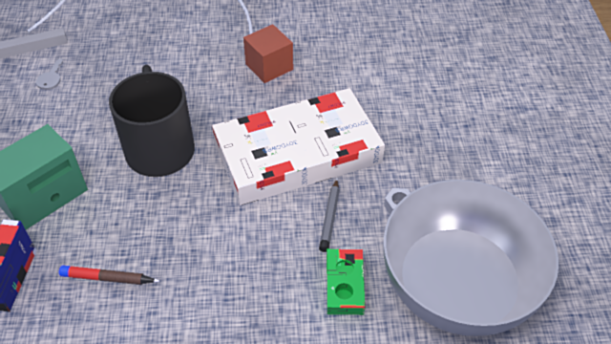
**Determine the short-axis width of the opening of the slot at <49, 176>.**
1.5 centimeters

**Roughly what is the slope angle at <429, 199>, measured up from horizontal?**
77°

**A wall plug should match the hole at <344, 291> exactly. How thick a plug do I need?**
1.7 centimeters

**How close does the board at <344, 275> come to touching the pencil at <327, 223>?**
0.4 centimeters

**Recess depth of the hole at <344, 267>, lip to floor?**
0.4 centimeters

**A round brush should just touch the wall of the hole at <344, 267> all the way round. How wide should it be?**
1.7 centimeters

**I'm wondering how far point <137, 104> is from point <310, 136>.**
18.4 centimeters

